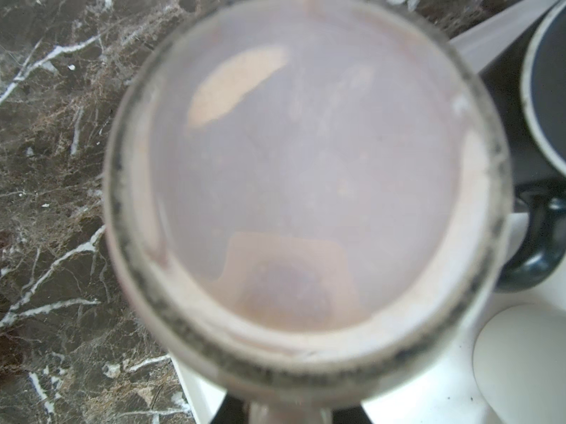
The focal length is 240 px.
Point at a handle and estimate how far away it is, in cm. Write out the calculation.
Position in the image: (554, 209)
Endpoints: (528, 288), (552, 193)
Apparent size = √((552 - 528)² + (288 - 193)²) = 98 px
Real size ≈ 4.0 cm
Depth = focal length · real size / apparent size = 240 · 4.0 / 98 = 9.8 cm
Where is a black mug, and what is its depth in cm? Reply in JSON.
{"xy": [556, 80], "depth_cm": 8.5}
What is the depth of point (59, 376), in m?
0.210
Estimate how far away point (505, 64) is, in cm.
9.7
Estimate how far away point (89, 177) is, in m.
0.214
